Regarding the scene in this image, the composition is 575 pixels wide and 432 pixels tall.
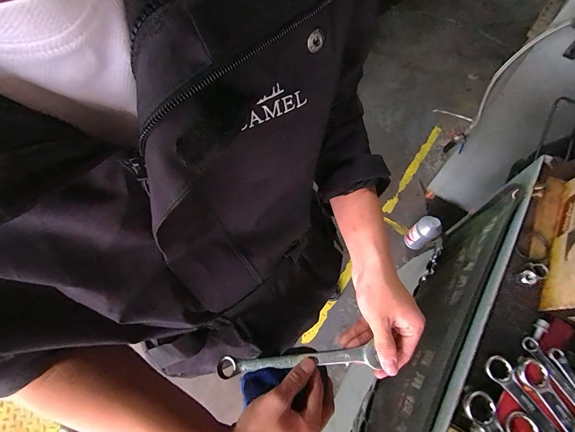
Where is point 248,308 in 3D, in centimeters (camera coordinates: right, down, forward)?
(-5.0, 11.8, 36.6)

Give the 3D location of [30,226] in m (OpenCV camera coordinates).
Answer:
(-0.132, 0.005, 0.147)

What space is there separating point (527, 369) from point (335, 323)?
1.00 metres

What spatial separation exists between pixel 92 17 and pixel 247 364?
36.3 centimetres

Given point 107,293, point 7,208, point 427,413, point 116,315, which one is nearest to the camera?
point 7,208

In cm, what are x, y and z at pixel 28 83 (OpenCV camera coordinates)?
(-11.8, -6.1, 13.1)

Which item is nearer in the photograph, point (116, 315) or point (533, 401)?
point (116, 315)

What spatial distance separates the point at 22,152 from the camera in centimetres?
11.4

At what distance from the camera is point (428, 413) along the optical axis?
352 millimetres

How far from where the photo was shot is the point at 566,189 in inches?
16.39

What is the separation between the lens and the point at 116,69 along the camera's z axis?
138 millimetres

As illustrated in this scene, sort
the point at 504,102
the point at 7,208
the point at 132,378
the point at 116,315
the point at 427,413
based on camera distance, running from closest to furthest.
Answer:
the point at 7,208 < the point at 116,315 < the point at 132,378 < the point at 427,413 < the point at 504,102

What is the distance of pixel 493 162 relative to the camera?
39.54 inches

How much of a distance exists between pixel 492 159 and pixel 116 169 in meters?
1.19

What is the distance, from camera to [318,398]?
1.074 ft

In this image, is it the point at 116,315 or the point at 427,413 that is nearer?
the point at 116,315

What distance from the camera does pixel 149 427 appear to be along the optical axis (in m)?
0.28

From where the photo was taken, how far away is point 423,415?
0.36 m

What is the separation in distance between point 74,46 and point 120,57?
1.9cm

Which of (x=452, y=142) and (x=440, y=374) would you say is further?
(x=452, y=142)

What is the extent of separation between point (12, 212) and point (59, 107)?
62mm

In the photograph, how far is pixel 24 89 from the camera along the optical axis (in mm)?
131

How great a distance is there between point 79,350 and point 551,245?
0.59 metres
